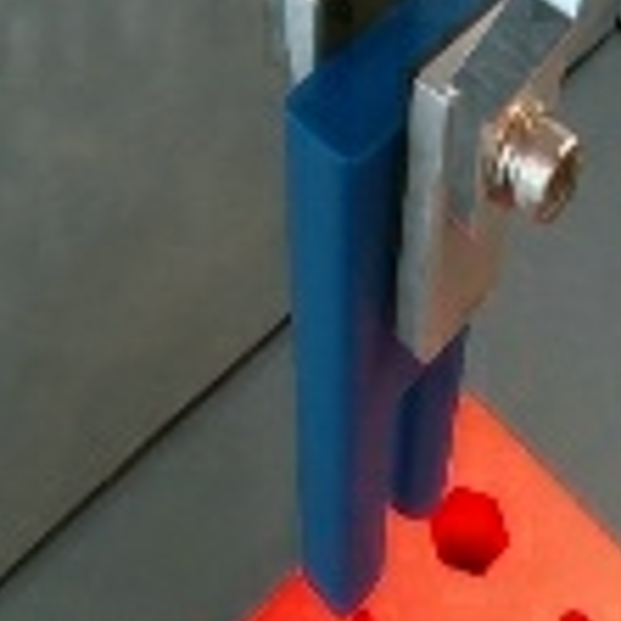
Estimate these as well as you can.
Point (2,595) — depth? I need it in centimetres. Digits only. 43.6
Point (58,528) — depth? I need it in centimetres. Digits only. 45.6
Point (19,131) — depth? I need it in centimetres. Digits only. 44.4
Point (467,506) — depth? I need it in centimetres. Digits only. 40.1
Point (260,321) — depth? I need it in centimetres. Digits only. 50.1
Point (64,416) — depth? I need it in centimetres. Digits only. 44.9
